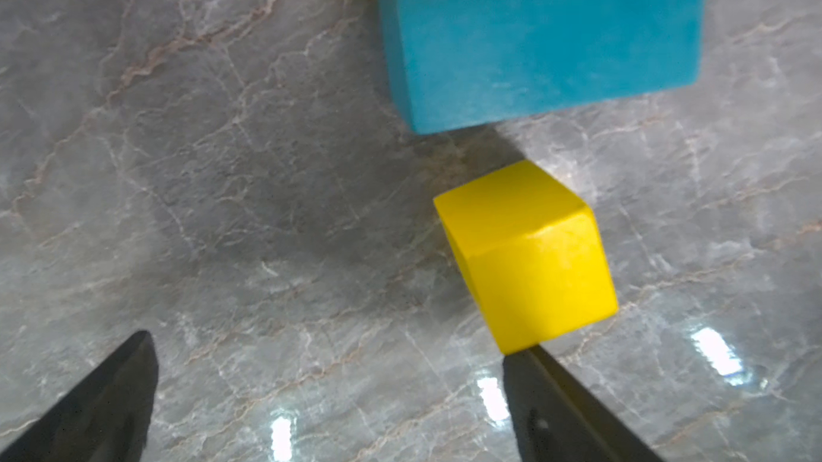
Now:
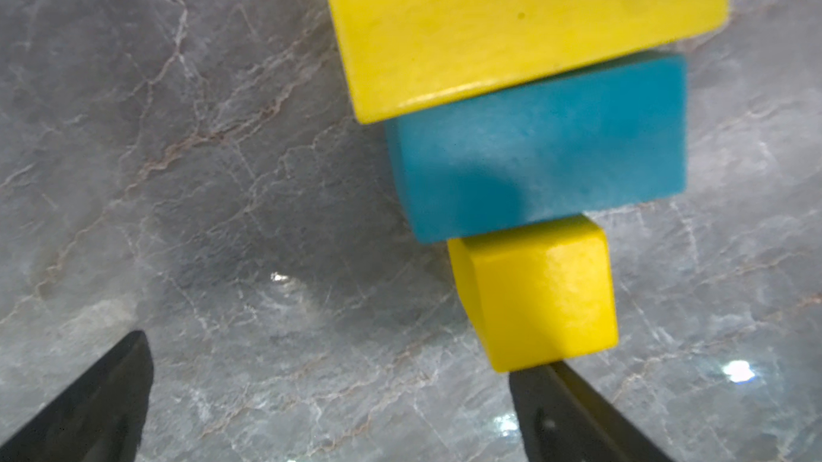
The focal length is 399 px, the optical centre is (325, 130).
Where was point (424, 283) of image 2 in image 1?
[419, 203]
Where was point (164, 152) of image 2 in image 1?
[148, 56]
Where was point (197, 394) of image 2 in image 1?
[183, 318]
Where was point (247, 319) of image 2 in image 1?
[236, 239]
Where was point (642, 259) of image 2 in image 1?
[643, 181]
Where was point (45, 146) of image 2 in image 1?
[21, 46]
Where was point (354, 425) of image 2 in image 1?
[344, 352]
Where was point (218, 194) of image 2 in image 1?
[205, 103]
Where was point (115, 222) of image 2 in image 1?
[96, 132]
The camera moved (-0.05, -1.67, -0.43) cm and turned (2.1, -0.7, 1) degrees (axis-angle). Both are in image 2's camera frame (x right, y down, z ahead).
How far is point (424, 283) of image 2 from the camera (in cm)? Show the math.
In image 1: (419, 203)
Lens distortion: small, but non-square pixels can throw off triangulation
Estimated depth: about 10.3 cm
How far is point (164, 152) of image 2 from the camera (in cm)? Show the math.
In image 1: (148, 56)
Lens distortion: small
Corrected for the turn = (148, 56) rotated by (-2.1, 0.7, -1) degrees = (154, 74)
Disparity in y = 74 - 152 = -78 px
Pixels from centre = 74 - 130 = -56 px
Depth = (focal length * move down - pixels from centre * move ahead) / disparity = (399 * (-1.67) - (-56) * (-0.43)) / (-78) = (-666.33 - 24.08) / (-78) = -690.41 / (-78) = 8.9 cm
